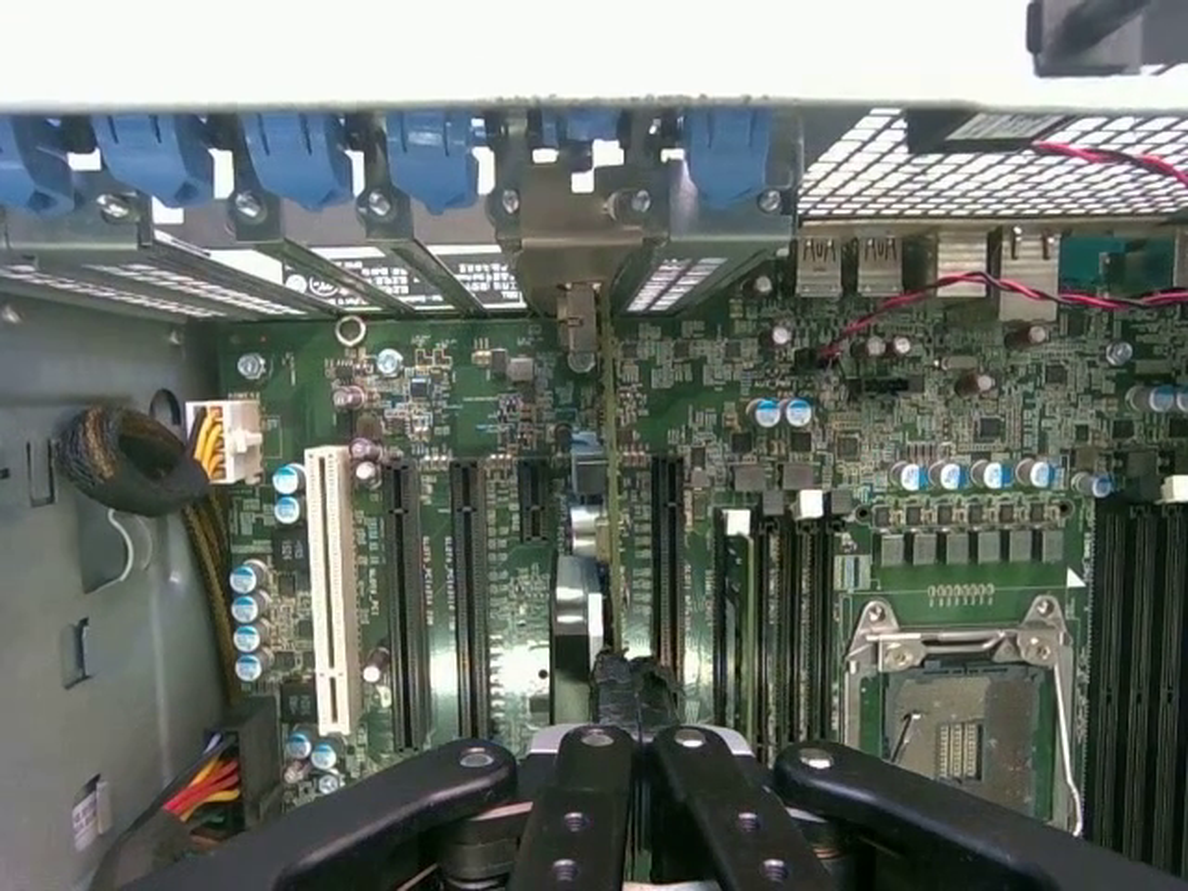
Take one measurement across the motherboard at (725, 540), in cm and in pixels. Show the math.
Physical span ~ 27.4 cm
Edge pixels: (233, 524), (1093, 552)
Span in the image = sqrt((1093 - 233)**2 + (552 - 524)**2) = 860 px
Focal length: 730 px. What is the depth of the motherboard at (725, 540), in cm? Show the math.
Distance = focal length * physical span / span in the image = 730 * 27.4 / 860 = 23.3 cm
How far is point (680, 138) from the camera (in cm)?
10.9
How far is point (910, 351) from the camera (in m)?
0.227
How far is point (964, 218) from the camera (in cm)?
18.9
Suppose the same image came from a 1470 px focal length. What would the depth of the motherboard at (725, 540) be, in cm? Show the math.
Distance = focal length * physical span / span in the image = 1470 * 27.4 / 860 = 46.8 cm
